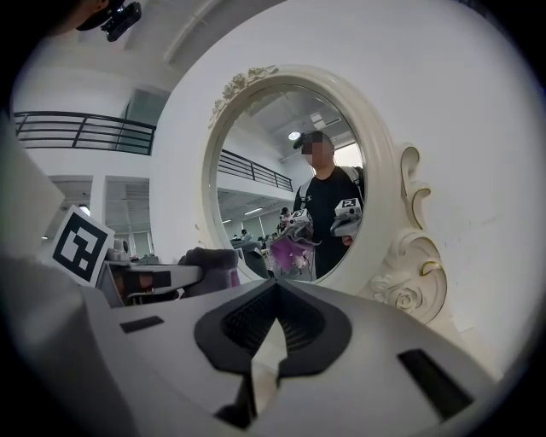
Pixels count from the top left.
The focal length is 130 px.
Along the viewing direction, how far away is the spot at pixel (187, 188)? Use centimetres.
Roughly 48.2 centimeters
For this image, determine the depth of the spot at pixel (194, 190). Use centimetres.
Roughly 44.1 centimeters
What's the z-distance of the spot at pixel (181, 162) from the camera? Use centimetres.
Roughly 52.7 centimeters
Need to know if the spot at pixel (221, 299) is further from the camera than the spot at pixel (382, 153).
No
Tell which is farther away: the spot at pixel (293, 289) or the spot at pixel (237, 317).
The spot at pixel (293, 289)
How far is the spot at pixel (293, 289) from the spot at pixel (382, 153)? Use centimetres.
Roughly 21.0 centimeters
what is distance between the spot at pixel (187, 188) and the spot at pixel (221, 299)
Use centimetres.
Roughly 56.6 centimeters
